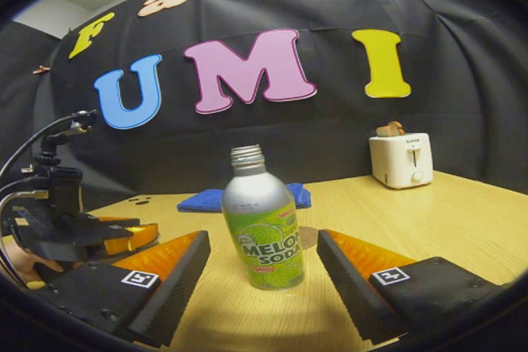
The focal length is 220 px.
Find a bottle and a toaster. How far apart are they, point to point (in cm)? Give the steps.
Bottle: pixel (263, 225), depth ≈ 17.3 cm
Toaster: pixel (402, 160), depth ≈ 44.6 cm
Gap in the image plane ≈ 35.5 cm
Depth gap = 44.6 − 17.3 = 27.3 cm
Distance = √(gap in the image plane² + depth gap²) = √(35.5² + 27.3²) = 44.8 cm
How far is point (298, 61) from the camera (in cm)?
60.5
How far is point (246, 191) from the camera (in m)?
0.174
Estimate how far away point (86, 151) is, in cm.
70.8
